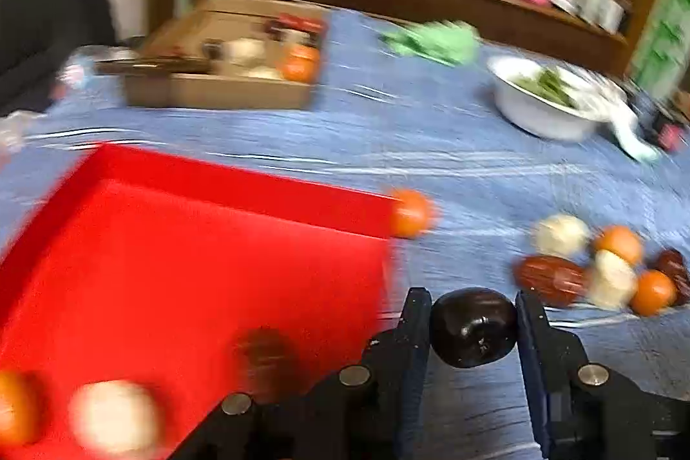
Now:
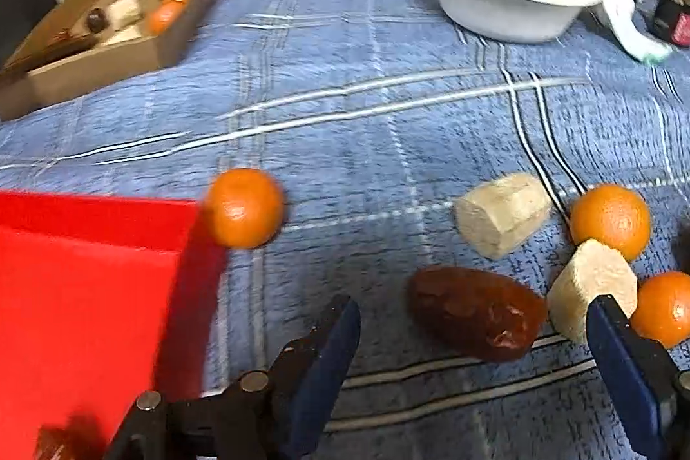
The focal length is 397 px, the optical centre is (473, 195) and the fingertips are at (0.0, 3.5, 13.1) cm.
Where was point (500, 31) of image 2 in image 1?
[541, 130]
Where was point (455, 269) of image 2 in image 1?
[546, 256]
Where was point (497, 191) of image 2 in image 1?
[556, 220]
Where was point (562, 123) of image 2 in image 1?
[586, 195]
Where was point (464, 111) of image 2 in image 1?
[528, 181]
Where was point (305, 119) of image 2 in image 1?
[428, 169]
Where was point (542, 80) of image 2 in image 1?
[572, 166]
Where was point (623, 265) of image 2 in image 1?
[627, 267]
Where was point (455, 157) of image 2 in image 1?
[525, 207]
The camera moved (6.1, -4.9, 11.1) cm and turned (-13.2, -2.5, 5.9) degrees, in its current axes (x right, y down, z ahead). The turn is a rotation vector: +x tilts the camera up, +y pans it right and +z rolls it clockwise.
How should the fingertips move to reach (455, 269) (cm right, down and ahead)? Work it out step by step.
Match in image 1: (546, 256)
Lens distortion: small
Without the rotation = (546, 256) rotated by (13.2, 2.5, -5.9) degrees = (565, 156)
Shift in y = 156 − 269 = -113 px
Pixels from centre = 156 − 195 = -39 px
Depth = (focal length × move down − pixels from centre × move ahead) ÷ shift = (397 × (-4.9) − (-39) × 11.1) ÷ (-113) = (-1945.3 − (-432.9)) ÷ (-113) = -1512.4 ÷ (-113) = 13.4 cm
Right of the camera = (x − centre x) × depth ÷ focal length = (455 − 473) × 13.4 ÷ 397 = -0.6 cm
Down from the camera = (y − centre y) × depth ÷ focal length = (269 − 195) × 13.4 ÷ 397 = 2.5 cm
Offset = (right, down, depth) − fingertips = (-0.6, 2.5, 13.4) − (0.0, 3.5, 13.1) = (-0.6, -1.0, 0.3) cm
Would the fingertips close on that exact spot? maybe
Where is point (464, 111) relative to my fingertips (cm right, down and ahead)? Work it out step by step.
Match in image 1: (528, 181)
Lens distortion: small
Without the rotation = (528, 181) rotated by (13.2, 2.5, -5.9) degrees = (542, 80)
Shift in x = 542 − 464 = 78 px
Pixels from centre = 542 − 473 = 69 px
Depth = (focal length × move right − pixels from centre × move ahead) ÷ shift = (397 × 6.1 − 69 × 11.1) ÷ 78 = (2421.7 − 765.9) ÷ 78 = 1655.8 ÷ 78 = 21.2 cm
Right of the camera = (x − centre x) × depth ÷ focal length = (464 − 473) × 21.2 ÷ 397 = -0.5 cm
Down from the camera = (y − centre y) × depth ÷ focal length = (111 − 195) × 21.2 ÷ 397 = -4.5 cm
Offset = (right, down, depth) − fingertips = (-0.5, -4.5, 21.2) − (0.0, 3.5, 13.1) = (-0.5, -8.0, 8.1) cm
Would the fingertips close on that exact spot? no
